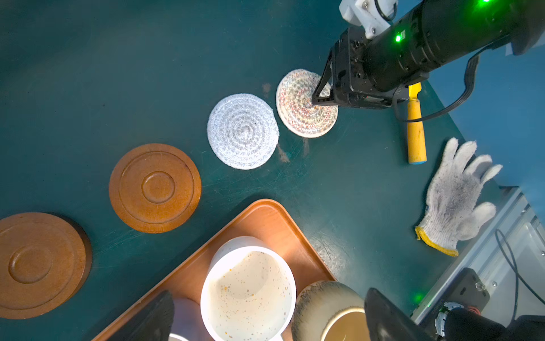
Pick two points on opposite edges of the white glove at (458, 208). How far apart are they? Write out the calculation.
Physical span ≈ 20.4 cm
Edges: (441, 251), (480, 155)
Apparent span = √((480 - 441)² + (251 - 155)²) = 104 px
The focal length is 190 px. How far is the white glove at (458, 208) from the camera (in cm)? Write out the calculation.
Depth = focal length × physical span / apparent span = 190 × 20.4 / 104 = 37.3 cm
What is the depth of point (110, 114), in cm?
24.9
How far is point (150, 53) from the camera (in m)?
0.265
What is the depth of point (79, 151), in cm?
23.8
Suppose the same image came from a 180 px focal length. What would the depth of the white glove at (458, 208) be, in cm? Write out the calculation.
Depth = focal length × physical span / apparent span = 180 × 20.4 / 104 = 35.3 cm
